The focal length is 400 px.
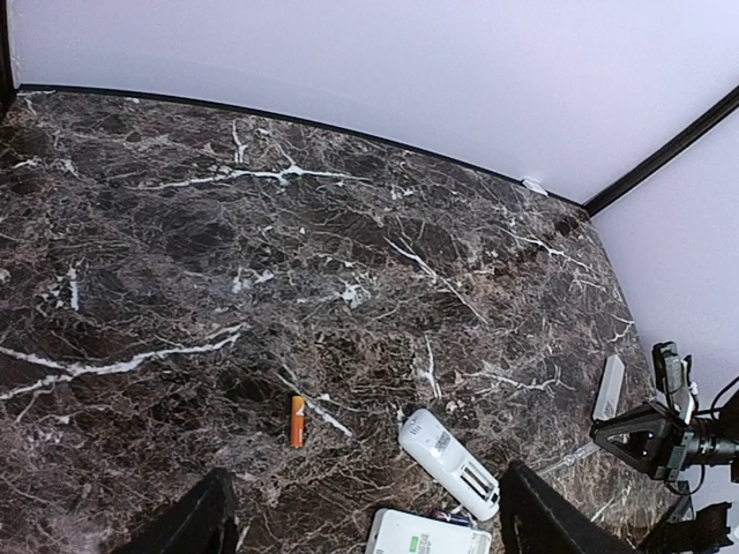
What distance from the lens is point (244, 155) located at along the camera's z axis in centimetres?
42.0

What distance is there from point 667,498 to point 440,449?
638mm

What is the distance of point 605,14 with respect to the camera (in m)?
0.40

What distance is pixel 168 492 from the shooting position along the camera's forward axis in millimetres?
241

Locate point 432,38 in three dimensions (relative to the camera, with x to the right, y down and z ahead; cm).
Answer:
(9.2, -30.4, 43.3)

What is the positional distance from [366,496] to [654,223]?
35.08 inches

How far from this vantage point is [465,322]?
0.47 m

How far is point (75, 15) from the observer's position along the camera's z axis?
0.28 metres

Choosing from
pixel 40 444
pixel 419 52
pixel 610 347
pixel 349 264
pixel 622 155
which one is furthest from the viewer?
pixel 622 155

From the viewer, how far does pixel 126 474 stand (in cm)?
23.2

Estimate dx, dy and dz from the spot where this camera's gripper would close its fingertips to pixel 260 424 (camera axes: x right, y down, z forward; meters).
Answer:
(-0.083, 0.064, 0.209)

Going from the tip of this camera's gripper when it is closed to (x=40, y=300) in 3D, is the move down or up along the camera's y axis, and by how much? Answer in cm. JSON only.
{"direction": "up", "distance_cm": 3.6}

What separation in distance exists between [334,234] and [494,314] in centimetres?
23.6

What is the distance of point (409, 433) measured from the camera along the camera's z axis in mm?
344

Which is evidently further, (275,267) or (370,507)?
(275,267)

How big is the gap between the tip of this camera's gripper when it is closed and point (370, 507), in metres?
0.26

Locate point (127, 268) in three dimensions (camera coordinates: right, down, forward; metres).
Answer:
(-0.200, -0.009, 0.303)

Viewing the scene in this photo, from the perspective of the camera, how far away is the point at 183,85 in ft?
1.38

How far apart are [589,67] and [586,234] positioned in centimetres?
39.6

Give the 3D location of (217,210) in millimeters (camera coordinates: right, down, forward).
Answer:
(-141, -67, 373)

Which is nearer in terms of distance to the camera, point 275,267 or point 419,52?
point 275,267

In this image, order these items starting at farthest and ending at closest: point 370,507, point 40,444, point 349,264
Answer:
1. point 349,264
2. point 370,507
3. point 40,444

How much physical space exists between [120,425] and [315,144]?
0.39m

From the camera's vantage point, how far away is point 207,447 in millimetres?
272

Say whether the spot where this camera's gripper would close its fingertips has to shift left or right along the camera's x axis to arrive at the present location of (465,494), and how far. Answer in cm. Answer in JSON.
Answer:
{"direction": "right", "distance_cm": 10.1}

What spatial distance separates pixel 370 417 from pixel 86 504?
10.05 inches

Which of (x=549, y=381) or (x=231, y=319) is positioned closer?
(x=231, y=319)
